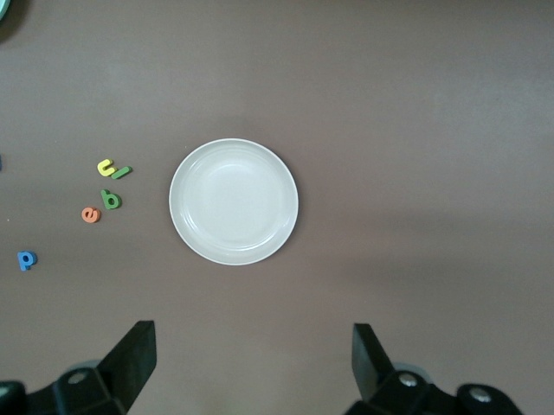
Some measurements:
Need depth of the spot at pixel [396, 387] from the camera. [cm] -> It's roughly 10.1 centimeters from the lens.
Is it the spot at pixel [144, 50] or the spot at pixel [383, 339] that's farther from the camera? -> The spot at pixel [383, 339] sits farther back.
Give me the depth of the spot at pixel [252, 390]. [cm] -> 60.7 centimeters from the camera.
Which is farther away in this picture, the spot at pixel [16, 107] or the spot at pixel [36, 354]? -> It's the spot at pixel [36, 354].
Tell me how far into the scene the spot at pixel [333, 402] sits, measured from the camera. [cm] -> 60.6 centimeters.
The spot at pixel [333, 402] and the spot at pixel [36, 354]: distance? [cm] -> Just about 54.7 centimeters.
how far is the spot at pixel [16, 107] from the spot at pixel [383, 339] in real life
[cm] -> Roughly 70.8 centimeters.
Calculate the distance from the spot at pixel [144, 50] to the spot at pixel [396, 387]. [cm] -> It comes to 54.6 centimeters.
